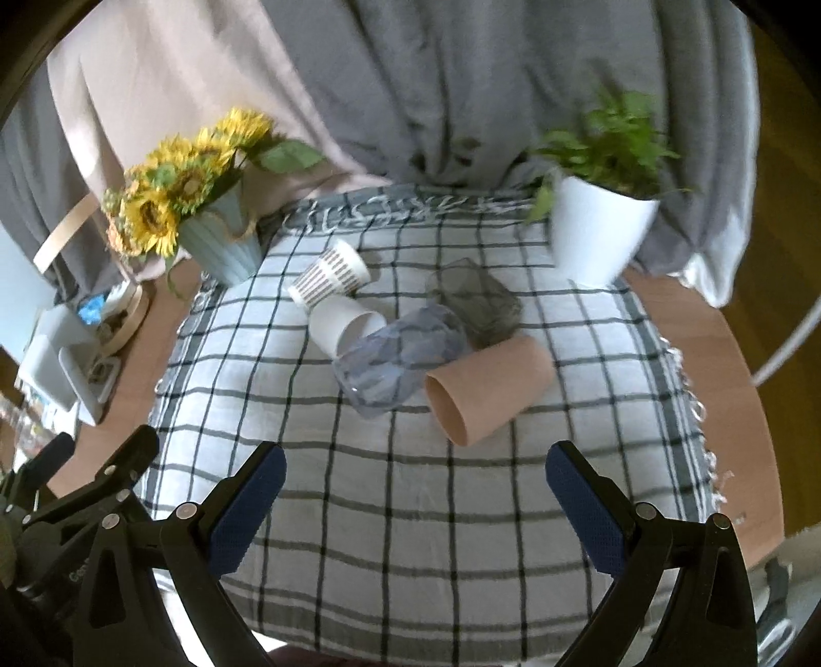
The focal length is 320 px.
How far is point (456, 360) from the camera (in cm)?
27.3
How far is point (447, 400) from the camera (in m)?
0.297
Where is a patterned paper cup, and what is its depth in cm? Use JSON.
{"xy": [328, 277], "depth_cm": 37.0}
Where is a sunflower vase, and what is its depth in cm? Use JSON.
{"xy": [221, 240], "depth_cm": 39.1}
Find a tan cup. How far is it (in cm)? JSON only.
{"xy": [488, 387], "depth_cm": 25.1}
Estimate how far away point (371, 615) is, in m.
0.202
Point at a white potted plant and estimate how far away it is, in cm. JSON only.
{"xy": [600, 236], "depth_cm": 31.4}
